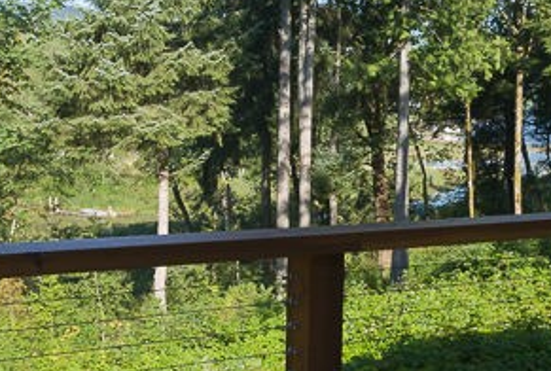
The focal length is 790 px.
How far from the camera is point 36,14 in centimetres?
1210

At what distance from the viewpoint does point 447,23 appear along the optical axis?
12218 millimetres

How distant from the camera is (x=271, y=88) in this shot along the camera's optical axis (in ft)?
43.1

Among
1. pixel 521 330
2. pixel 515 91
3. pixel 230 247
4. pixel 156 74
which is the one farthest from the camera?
pixel 515 91

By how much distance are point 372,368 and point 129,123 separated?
22.5 feet

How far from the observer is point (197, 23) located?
42.1ft

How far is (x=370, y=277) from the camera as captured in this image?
11248 millimetres

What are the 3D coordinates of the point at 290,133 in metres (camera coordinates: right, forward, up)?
(0.24, 12.95, 0.85)

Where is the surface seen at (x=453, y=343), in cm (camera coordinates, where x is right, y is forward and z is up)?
(154, 699, -137)

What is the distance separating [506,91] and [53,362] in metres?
10.7

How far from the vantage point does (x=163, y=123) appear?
12238 mm

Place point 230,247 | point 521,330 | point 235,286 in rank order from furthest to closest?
point 235,286
point 521,330
point 230,247

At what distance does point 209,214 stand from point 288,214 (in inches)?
90.3

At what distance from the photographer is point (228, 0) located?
1289 cm

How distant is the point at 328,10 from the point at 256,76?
1.58 meters

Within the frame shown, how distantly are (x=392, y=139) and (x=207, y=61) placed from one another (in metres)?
3.84

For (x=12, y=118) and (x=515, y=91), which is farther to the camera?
(x=515, y=91)

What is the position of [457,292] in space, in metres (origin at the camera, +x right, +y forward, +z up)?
(1.93, 8.56, -1.14)

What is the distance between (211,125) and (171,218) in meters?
3.15

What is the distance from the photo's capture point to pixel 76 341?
9.34 m

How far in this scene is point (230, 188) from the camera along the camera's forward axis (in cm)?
1465

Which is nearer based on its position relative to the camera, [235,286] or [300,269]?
[300,269]
